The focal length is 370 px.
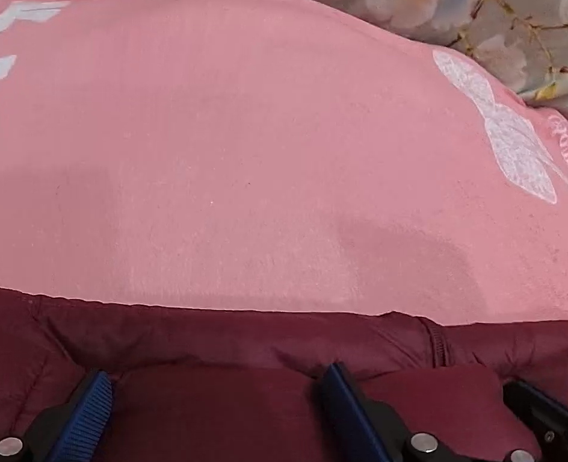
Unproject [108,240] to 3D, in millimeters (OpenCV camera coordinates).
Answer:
(-85, 3, 165)

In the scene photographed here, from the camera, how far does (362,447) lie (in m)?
0.080

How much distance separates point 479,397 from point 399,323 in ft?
0.158

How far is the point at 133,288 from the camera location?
0.502ft

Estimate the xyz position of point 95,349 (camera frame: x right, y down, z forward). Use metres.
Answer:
(-0.066, 0.042, 0.114)

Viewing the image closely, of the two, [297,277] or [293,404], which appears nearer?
[293,404]

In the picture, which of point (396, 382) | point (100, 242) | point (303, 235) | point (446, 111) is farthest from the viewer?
point (446, 111)

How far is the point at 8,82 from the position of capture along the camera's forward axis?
0.224m

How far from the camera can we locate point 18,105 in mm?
210

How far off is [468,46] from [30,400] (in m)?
0.674

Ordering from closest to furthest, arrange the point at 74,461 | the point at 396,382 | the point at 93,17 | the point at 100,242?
the point at 74,461 → the point at 396,382 → the point at 100,242 → the point at 93,17

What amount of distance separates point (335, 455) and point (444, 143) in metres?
0.301

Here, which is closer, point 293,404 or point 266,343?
point 293,404

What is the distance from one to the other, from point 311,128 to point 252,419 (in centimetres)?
21.4

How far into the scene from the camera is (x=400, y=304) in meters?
0.191

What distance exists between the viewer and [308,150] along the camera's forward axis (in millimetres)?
249

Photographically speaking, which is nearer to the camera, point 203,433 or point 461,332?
point 203,433

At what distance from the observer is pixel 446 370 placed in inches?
5.18

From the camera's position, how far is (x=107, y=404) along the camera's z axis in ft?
0.303

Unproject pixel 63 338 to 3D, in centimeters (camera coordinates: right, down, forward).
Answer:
(-7.9, 3.8, 11.2)

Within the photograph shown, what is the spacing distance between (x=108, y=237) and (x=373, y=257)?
14.3 cm

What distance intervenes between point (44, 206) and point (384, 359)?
0.593 ft

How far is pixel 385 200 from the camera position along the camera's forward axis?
0.240 metres
